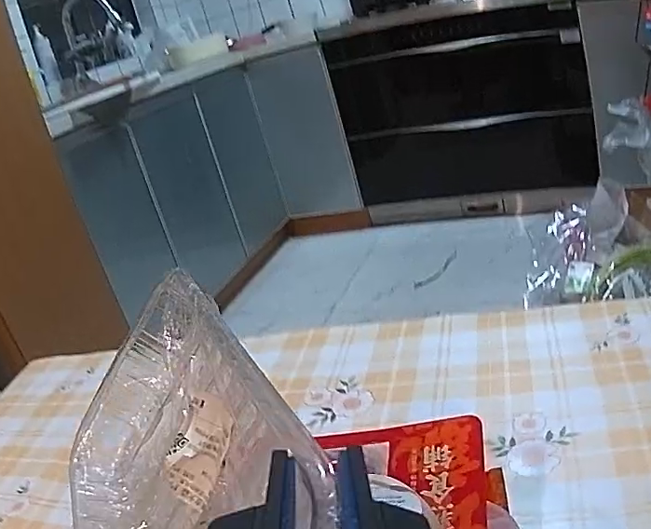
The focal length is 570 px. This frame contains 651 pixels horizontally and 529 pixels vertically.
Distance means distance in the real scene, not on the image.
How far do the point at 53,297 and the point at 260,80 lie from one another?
4.203 ft

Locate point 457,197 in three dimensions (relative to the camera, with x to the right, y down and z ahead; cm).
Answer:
(49.0, -25.3, 209.3)

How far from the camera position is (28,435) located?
0.586 meters

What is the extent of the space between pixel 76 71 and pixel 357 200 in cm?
119.3

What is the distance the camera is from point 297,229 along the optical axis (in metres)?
2.330

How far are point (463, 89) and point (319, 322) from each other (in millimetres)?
946

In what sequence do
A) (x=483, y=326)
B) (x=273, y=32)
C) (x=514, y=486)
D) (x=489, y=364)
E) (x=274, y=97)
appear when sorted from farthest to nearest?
(x=273, y=32) → (x=274, y=97) → (x=483, y=326) → (x=489, y=364) → (x=514, y=486)

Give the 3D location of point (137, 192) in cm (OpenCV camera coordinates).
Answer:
(-51.7, -20.7, 152.4)

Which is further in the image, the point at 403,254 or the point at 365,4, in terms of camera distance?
the point at 365,4

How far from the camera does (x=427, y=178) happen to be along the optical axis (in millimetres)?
2098

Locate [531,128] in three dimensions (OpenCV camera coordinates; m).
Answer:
(0.710, -0.481, 1.869)

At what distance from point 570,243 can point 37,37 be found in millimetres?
1997

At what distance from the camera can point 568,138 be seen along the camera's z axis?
6.030 ft

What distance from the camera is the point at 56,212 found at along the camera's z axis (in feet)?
3.755

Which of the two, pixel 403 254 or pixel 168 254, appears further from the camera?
pixel 403 254

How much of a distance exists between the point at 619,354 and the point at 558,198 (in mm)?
1635

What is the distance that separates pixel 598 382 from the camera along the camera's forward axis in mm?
434

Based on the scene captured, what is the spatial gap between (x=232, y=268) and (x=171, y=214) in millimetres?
353

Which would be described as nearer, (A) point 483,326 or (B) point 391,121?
(A) point 483,326

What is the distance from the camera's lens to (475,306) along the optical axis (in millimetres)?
1523

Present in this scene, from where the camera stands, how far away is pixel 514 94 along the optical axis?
183.2 cm

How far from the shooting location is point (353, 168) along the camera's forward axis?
2.166m

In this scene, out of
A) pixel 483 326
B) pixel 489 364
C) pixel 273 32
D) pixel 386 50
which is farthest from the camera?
pixel 273 32
